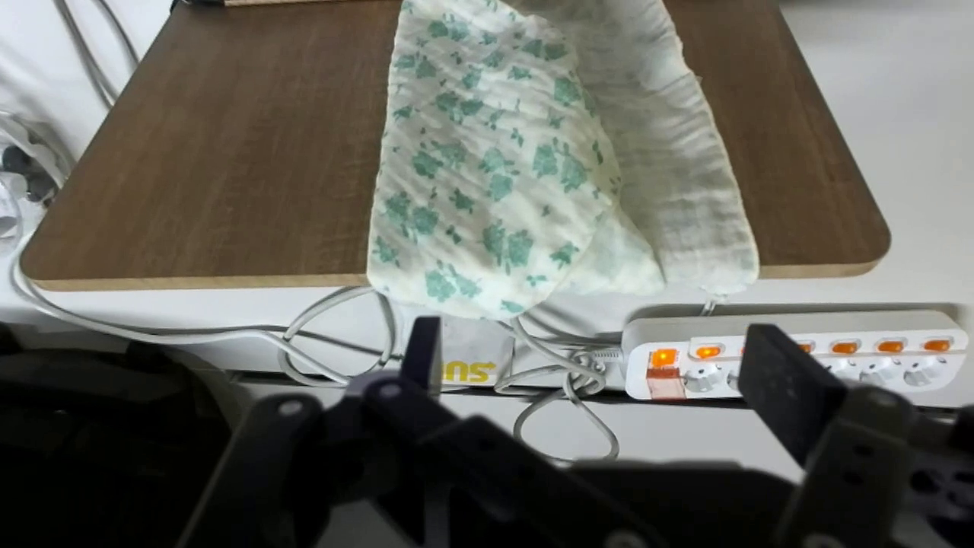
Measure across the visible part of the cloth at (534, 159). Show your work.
Physical size: about 15.8 cm
Opposite edges: (380, 159), (726, 159)
Size in the image = 726 - 380 = 346 px
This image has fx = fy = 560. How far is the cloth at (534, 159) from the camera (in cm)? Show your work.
Depth = focal length * physical size / size in the image = 560 * 15.8 / 346 = 25.6 cm
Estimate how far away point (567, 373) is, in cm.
59.7
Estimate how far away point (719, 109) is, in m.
0.29
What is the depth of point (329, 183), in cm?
28.0
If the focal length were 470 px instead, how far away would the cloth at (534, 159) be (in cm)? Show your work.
Depth = focal length * physical size / size in the image = 470 * 15.8 / 346 = 21.5 cm
